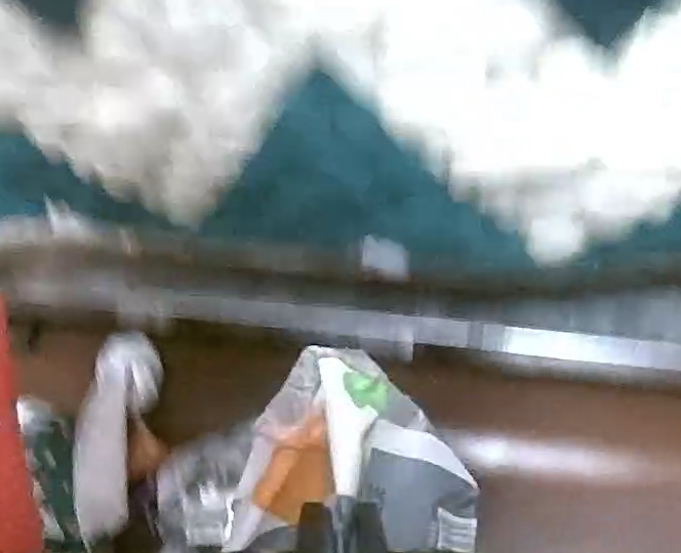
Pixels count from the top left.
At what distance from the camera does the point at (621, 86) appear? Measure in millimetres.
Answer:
191 mm
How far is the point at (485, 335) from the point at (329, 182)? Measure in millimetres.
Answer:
177 mm
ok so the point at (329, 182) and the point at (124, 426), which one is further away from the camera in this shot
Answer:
the point at (124, 426)
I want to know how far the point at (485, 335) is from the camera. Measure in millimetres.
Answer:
400 mm
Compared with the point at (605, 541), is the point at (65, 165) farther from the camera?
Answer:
no
